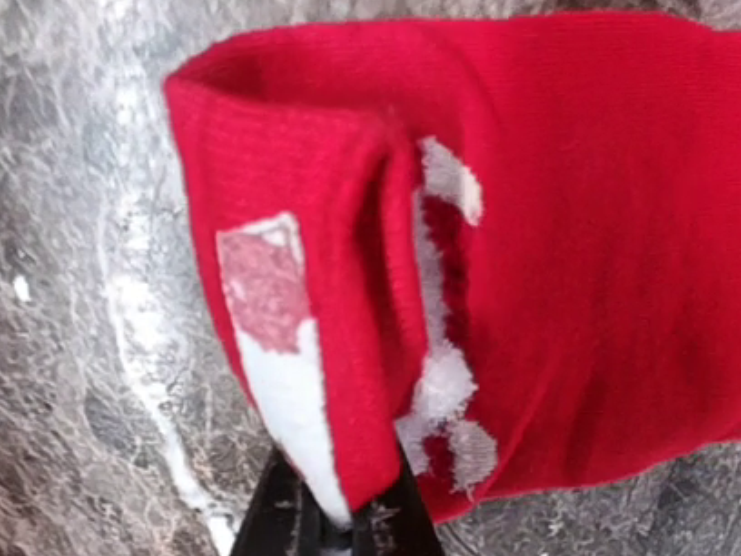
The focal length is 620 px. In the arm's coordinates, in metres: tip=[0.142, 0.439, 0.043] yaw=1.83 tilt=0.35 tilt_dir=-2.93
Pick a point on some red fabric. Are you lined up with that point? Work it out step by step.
Red fabric: at (694, 262)
Going straight down, the gripper lands at: (336, 363)
Gap right in the image ≈ 0.060 m
Gap up in the image ≈ 0.022 m
Image right, in the arm's axes = (cos(yaw), sin(yaw)) = (cos(1.83), sin(1.83)) = (-0.256, 0.967)
Image up, in the arm's axes = (-sin(yaw), cos(yaw)) = (-0.967, -0.256)
Move = gap right · image right + gap up · image up = 0.060 · (-0.256, 0.967) + 0.022 · (-0.967, -0.256) = (-0.037, 0.052) m
Target = tip + move = (0.142, 0.439) + (-0.037, 0.052) = (0.105, 0.491) m
Distance to move = √((-0.037)² + 0.052²) = 0.064 m
Lined up (within 0.02 m)? 0.064 ≥ 0.02, so no
